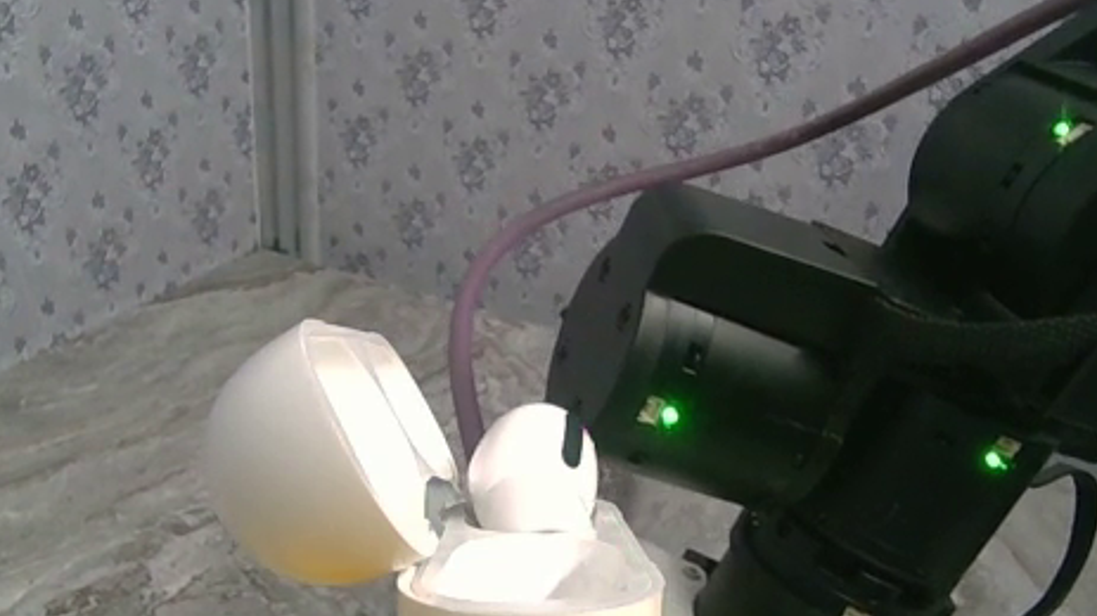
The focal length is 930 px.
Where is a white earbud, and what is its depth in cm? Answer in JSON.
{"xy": [531, 477], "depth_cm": 9.8}
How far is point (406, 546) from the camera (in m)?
0.070
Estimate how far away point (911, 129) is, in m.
0.637
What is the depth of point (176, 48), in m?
0.728
